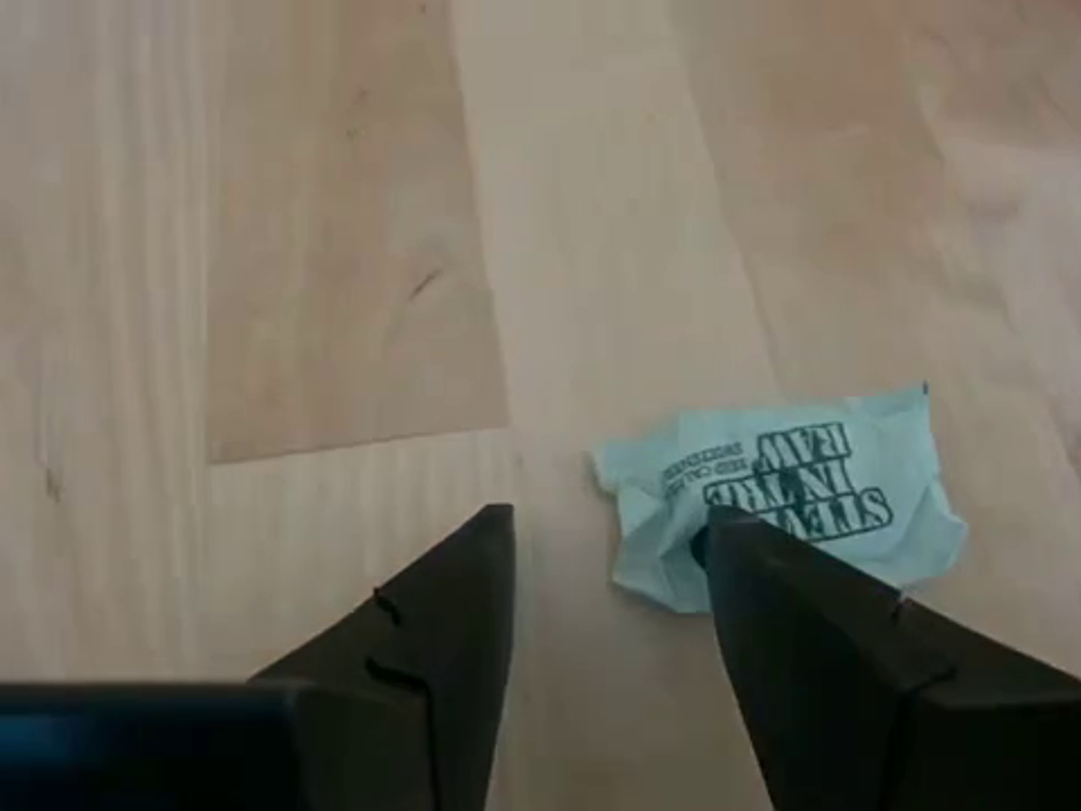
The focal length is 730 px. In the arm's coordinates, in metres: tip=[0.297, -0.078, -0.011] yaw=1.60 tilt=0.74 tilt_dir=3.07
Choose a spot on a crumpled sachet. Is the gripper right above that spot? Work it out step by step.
Crumpled sachet: pixel (658, 553)
Spot straight below the gripper: (605, 535)
Gap right in the picture ≈ 0.008 m
Gap up in the picture ≈ -0.002 m
Picture right, in the arm's axes = (cos(yaw), sin(yaw)) = (cos(1.60), sin(1.60)) = (-0.029, 1.000)
Picture up, in the arm's axes = (-sin(yaw), cos(yaw)) = (-1.000, -0.029)
Move = gap right * picture right + gap up * picture up = 0.008 * (-0.029, 1.000) + (-0.002) * (-1.000, -0.029) = (0.002, 0.008) m
New position = tip + move = (0.297, -0.078) + (0.002, 0.008) = (0.299, -0.070) m
Distance to move = sqrt(0.002^2 + 0.008^2) = 0.008 m
Lined up (within 0.02 m)? 0.008 < 0.02, so yes
